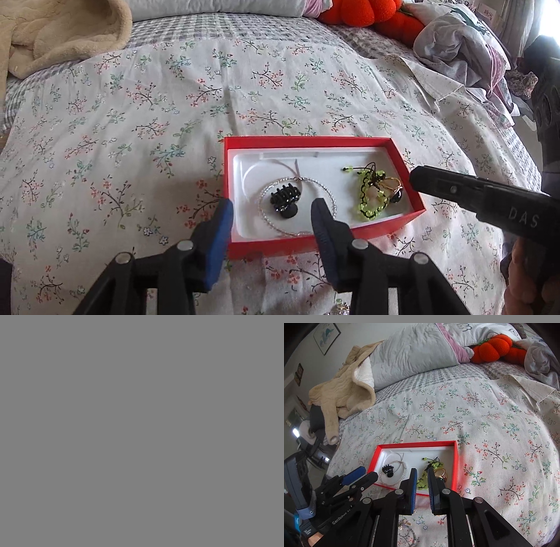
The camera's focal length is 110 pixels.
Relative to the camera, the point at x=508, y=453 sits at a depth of 6.4 in.
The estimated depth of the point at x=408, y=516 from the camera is 6.7 in.
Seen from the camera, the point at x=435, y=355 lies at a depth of 16.7 in.
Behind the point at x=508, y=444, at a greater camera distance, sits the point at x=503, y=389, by 3.3 in.
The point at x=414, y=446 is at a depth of 8.2 in.
